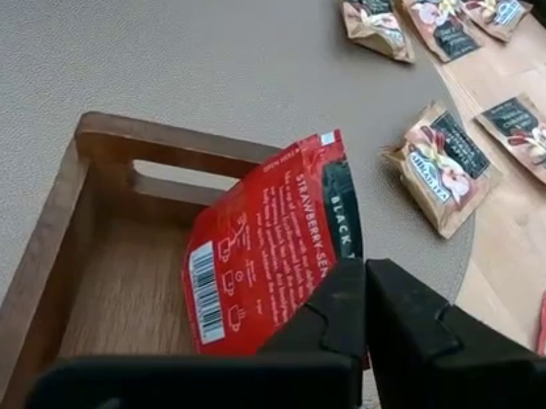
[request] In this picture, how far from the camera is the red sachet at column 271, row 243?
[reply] 0.137 m
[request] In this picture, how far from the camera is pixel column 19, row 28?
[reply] 0.226 m
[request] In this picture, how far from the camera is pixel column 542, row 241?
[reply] 0.237 m
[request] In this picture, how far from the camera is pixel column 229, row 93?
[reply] 0.238 m
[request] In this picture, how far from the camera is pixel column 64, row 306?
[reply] 0.158 m
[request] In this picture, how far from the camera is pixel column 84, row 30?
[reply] 0.235 m
